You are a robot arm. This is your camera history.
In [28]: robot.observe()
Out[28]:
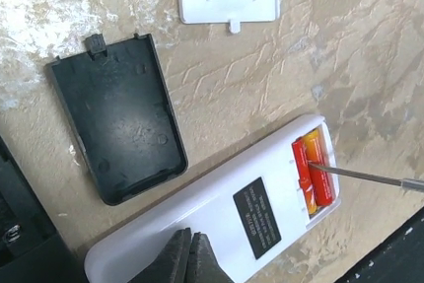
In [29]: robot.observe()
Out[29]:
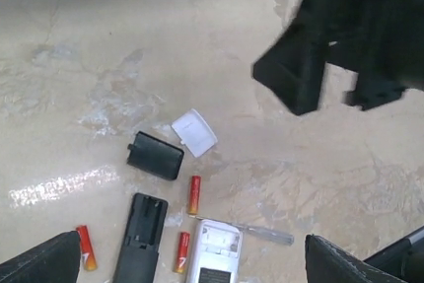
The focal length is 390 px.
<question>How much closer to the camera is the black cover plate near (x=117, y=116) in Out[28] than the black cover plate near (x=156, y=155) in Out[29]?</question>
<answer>0.267 m</answer>
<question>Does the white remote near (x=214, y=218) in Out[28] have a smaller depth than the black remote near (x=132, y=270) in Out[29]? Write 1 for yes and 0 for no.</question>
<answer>1</answer>
